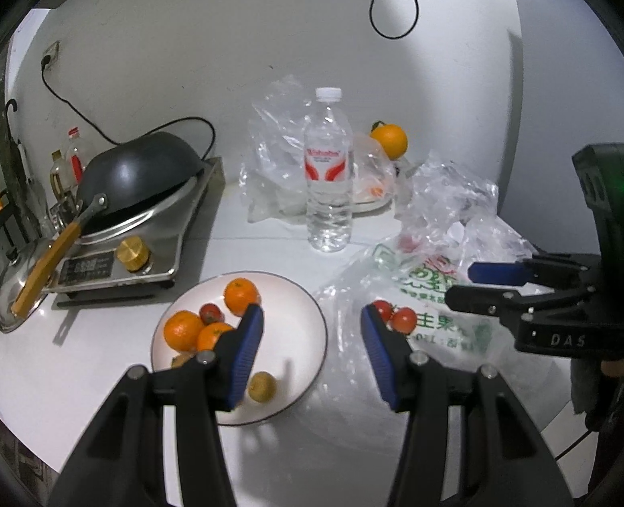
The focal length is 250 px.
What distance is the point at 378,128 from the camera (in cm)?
52.7

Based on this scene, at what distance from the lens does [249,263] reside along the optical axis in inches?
13.74

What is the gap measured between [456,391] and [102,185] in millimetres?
485

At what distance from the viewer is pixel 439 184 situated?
0.298 metres

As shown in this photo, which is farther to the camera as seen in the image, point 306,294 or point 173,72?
point 173,72

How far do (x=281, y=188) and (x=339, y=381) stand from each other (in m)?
0.292

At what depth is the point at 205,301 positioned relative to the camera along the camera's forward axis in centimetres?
26.3

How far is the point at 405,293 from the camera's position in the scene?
11.39 inches

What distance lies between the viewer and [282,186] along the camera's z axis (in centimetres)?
36.9

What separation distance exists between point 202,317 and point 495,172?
3.357 ft

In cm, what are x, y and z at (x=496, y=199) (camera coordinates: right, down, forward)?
(26.4, -7.6, 27.3)

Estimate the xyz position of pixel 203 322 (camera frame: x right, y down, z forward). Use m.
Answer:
(-0.112, 0.072, 0.230)

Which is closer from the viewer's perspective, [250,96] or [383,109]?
[250,96]

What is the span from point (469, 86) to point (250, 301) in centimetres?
84.7

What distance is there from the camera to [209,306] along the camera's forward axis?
9.47 inches

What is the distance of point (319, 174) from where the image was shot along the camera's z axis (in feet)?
0.972

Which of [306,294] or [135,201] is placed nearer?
[306,294]

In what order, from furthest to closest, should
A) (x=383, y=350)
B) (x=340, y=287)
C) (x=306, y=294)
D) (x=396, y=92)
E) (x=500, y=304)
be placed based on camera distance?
(x=396, y=92), (x=306, y=294), (x=340, y=287), (x=500, y=304), (x=383, y=350)

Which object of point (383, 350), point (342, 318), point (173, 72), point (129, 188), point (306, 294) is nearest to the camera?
point (383, 350)

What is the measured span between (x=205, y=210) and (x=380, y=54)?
0.592 m

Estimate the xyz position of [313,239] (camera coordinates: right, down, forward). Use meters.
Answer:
(0.002, -0.020, 0.363)

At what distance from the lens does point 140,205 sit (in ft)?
1.043

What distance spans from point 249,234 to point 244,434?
0.314m
